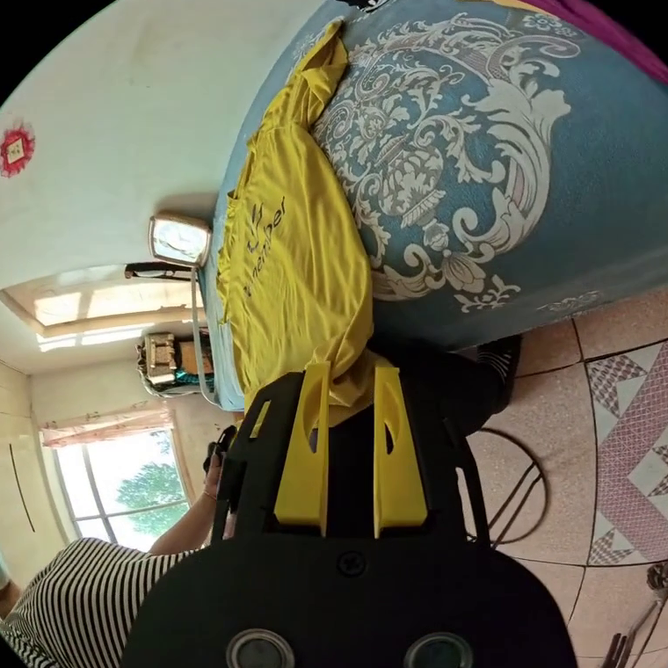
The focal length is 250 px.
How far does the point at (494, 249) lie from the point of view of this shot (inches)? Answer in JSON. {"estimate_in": 6.8}
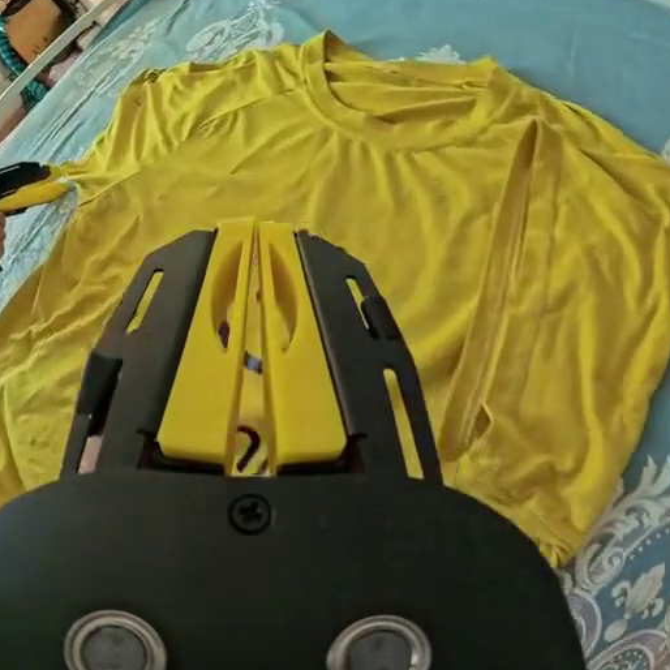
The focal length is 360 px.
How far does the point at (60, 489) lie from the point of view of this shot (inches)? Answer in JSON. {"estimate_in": 1.8}
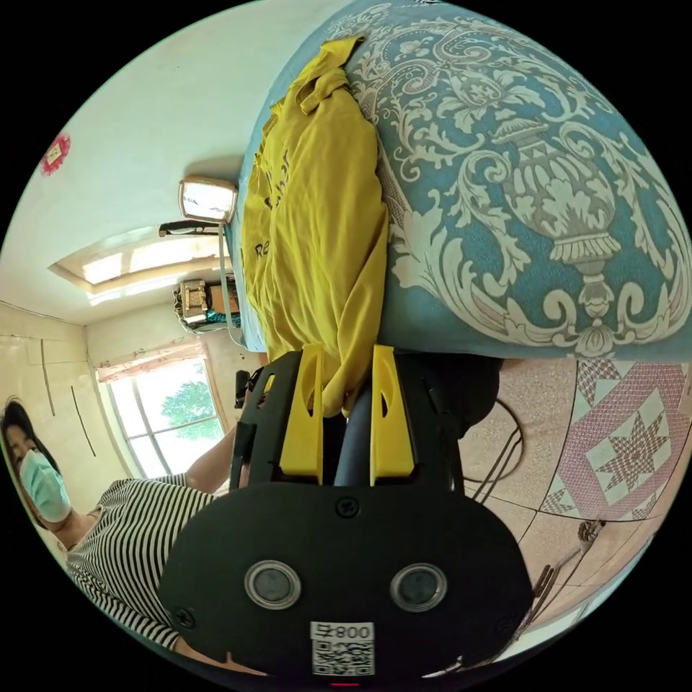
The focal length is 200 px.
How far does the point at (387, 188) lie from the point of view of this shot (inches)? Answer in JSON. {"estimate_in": 6.8}
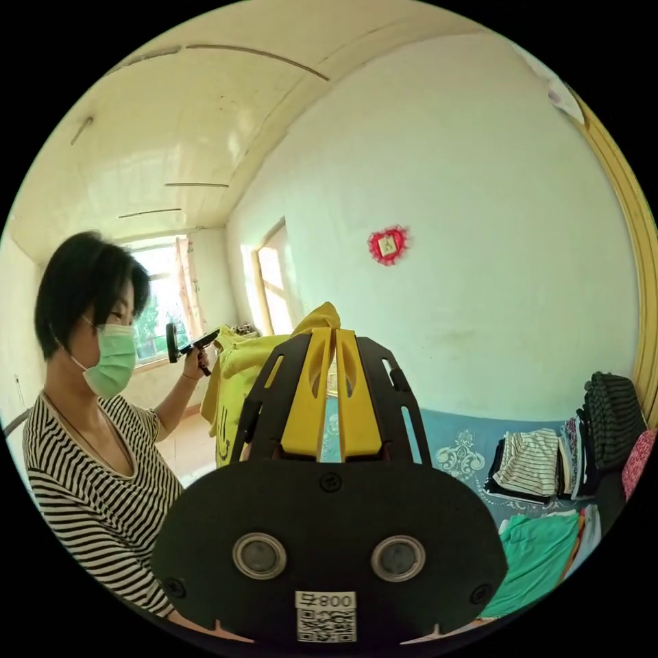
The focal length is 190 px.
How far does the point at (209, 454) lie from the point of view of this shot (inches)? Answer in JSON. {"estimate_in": 78.3}
